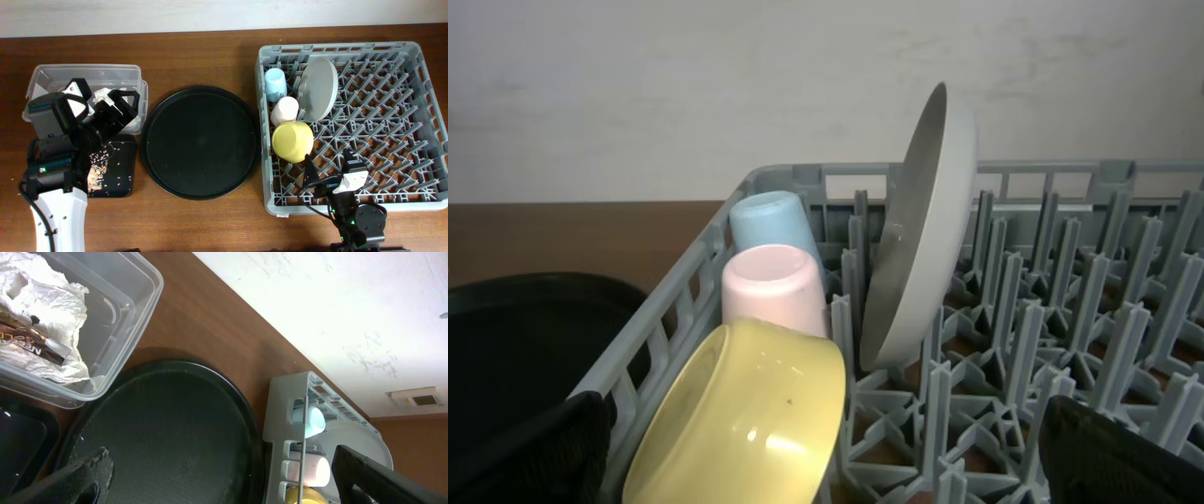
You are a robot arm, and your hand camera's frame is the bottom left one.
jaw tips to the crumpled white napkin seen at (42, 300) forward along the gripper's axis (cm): 19
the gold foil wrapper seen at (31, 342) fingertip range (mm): 273
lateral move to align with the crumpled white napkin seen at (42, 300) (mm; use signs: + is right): -201
